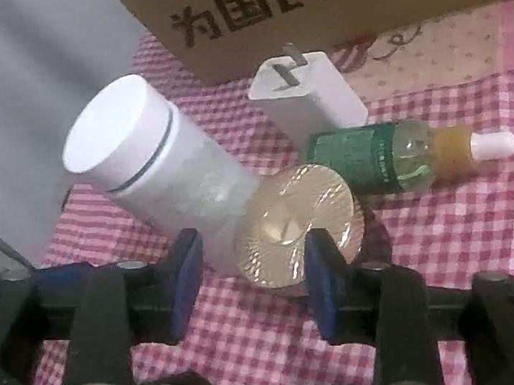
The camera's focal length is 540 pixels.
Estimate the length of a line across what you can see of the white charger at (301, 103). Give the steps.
Physical size ≈ 4.1 cm
Opposite edges: (275, 124), (340, 73)
Size in pixels = √((340 - 275)² + (124 - 73)²) = 83 px
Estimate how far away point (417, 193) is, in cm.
22.4
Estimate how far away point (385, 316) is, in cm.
7.7
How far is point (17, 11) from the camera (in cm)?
119.9
